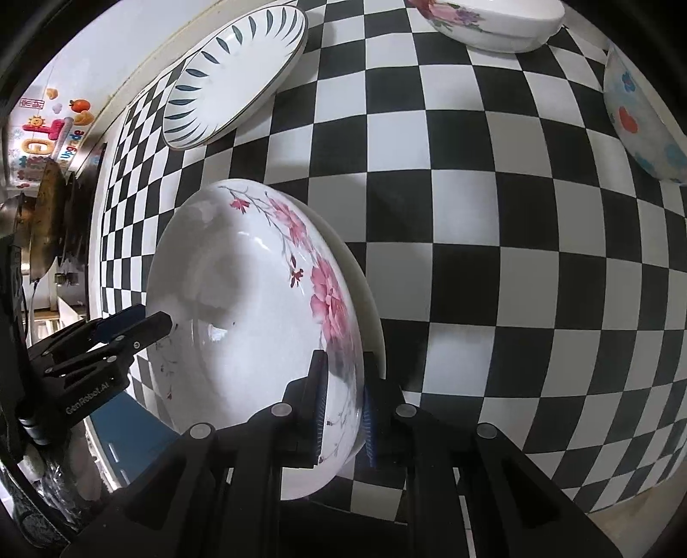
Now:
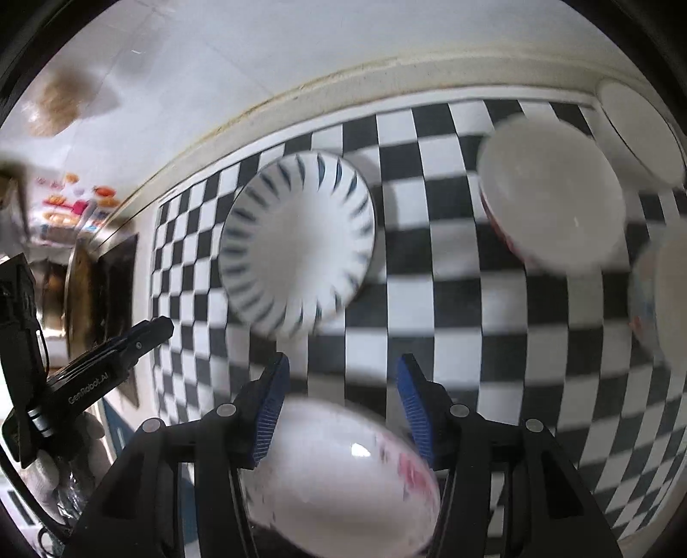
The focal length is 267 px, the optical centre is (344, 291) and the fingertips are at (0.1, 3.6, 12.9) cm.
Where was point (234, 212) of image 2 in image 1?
[189, 70]
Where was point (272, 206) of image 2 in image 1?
[224, 58]
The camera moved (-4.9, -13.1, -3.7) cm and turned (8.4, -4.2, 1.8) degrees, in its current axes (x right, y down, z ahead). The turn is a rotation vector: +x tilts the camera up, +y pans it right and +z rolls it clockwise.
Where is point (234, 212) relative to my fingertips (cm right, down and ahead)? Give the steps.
Match in image 1: (189, 70)
Lens distortion: too large to triangulate
Depth ≈ 27.8 cm
Right of the camera ≈ -12.5 cm
Down from the camera ≈ -9.1 cm
Offset = (right, down, depth) − fingertips = (-12.5, -9.1, 27.8) − (0.1, 3.6, 12.9) = (-12.6, -12.7, 14.9) cm
Would closing now pinch that exact spot? no
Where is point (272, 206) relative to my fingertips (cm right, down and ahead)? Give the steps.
Match in image 1: (224, 58)
Lens distortion: too large to triangulate
Depth ≈ 27.8 cm
Right of the camera ≈ -7.9 cm
Down from the camera ≈ -9.4 cm
Offset = (right, down, depth) − fingertips = (-7.9, -9.4, 27.8) − (0.1, 3.6, 12.9) = (-8.0, -13.0, 14.9) cm
Would closing now pinch that exact spot? no
